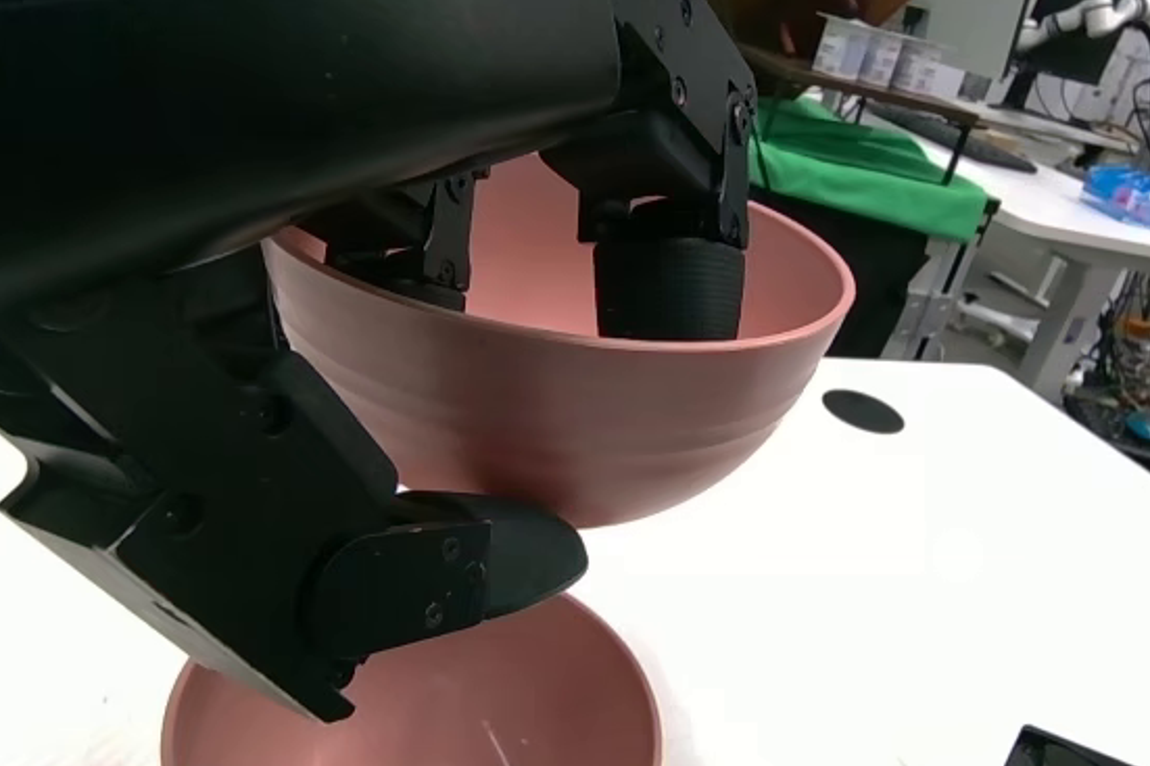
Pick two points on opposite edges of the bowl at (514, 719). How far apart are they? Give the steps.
Physical span ≈ 12.1 cm
Edges: (168, 709), (656, 709)
Apparent span = 656 - 168 = 488 px
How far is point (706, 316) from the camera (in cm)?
14.0
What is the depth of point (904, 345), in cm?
113.0
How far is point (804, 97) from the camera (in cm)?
111.6
